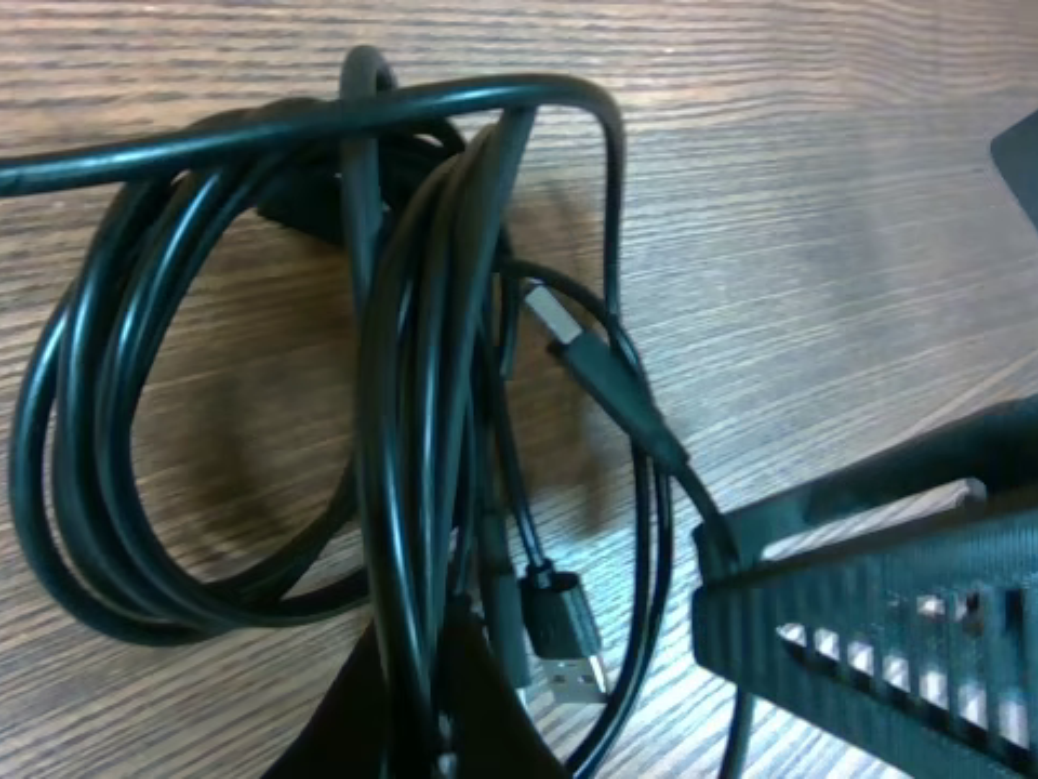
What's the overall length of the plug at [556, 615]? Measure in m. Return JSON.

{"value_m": 0.029}

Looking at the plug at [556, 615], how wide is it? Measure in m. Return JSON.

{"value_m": 0.013}

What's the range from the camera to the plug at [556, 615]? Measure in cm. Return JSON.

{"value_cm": 13.7}

